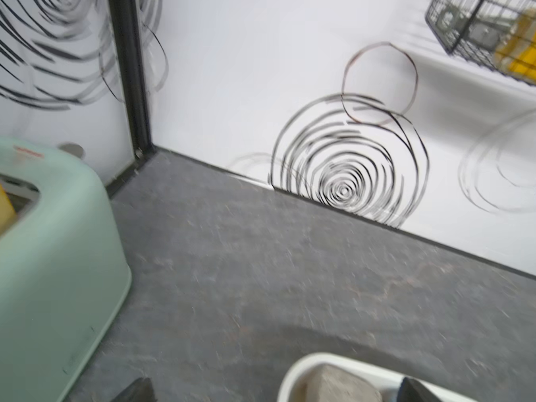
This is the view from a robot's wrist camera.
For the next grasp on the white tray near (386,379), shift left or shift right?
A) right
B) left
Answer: A
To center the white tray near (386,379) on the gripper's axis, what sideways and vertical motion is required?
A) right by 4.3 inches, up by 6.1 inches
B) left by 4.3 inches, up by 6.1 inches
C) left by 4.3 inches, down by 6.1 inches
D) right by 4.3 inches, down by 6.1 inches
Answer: D
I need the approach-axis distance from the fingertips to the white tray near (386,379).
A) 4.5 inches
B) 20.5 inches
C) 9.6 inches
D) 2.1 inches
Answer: A
